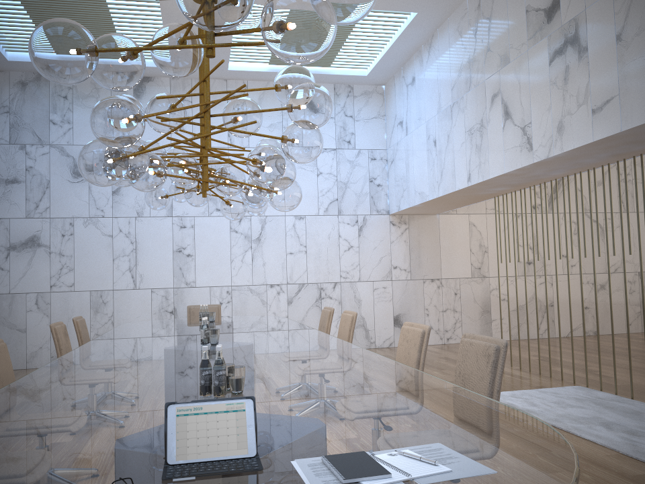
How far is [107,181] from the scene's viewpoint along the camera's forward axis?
138 inches

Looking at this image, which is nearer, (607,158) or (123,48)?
(123,48)

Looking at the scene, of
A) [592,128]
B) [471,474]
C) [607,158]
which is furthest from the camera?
[607,158]

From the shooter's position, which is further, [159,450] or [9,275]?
[9,275]

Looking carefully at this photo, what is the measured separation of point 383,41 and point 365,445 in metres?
8.74

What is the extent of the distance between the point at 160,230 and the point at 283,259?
7.32 feet

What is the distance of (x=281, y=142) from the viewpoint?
3.93m

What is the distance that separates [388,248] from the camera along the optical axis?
11.3 meters

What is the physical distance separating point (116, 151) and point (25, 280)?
7.56 meters

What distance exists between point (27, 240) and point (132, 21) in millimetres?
4072

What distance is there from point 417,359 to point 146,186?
7.13ft

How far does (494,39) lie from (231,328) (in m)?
4.64

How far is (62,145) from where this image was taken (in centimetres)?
1021

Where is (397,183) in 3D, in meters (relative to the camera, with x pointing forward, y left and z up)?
(10.85, -1.37, 1.07)

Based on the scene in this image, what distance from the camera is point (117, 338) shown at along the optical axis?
5554 mm

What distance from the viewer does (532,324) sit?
11773 millimetres

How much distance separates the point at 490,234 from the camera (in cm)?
1173

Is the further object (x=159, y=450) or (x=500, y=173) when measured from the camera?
(x=500, y=173)

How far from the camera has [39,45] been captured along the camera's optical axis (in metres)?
2.52

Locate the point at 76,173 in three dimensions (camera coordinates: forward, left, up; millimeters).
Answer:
(10230, 4209, 1177)

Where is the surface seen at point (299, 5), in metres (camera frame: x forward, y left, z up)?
(2.08, 0.08, 0.82)

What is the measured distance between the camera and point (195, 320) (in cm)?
773

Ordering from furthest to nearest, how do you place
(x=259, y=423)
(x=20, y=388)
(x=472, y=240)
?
(x=472, y=240), (x=20, y=388), (x=259, y=423)
